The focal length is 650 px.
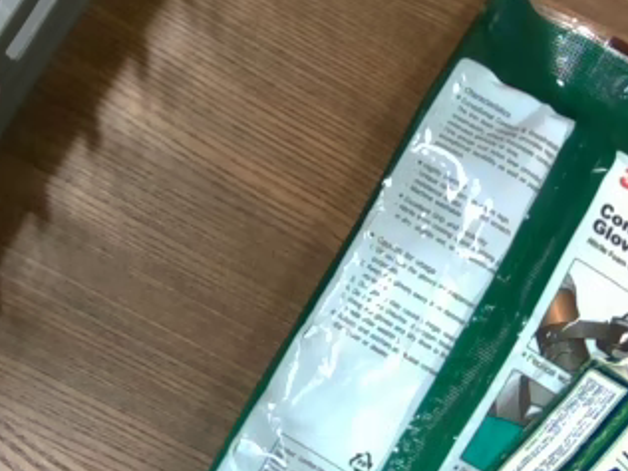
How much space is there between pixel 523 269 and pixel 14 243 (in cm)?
19.6

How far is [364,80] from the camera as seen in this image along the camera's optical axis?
0.854 ft

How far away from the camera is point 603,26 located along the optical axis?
0.263 m

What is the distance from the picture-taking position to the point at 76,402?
0.252 meters

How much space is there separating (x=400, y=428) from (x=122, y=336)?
0.365 ft

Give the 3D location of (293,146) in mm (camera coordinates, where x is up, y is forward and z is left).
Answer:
(36, 258, 8)

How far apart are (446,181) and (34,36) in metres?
0.154

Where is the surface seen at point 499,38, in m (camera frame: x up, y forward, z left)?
(0.079, 0.255, -0.075)

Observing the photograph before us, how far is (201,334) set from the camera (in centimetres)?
25.4

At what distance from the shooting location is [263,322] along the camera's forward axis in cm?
25.5

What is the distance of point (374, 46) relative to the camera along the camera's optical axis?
261 mm

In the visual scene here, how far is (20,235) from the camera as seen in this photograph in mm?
255

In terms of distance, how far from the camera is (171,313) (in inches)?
10.01

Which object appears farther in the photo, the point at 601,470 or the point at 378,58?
the point at 378,58

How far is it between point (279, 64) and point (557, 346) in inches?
6.01

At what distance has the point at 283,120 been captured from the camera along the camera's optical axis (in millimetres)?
259

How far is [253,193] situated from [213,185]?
0.016 meters

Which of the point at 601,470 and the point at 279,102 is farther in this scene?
the point at 279,102

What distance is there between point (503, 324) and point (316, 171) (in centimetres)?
9.2

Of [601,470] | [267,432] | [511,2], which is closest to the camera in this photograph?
[601,470]

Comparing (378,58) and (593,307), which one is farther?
(378,58)

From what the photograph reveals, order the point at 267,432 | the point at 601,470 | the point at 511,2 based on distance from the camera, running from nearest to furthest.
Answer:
the point at 601,470 → the point at 267,432 → the point at 511,2

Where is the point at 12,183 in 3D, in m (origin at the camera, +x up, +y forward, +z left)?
(0.021, 0.256, 0.119)
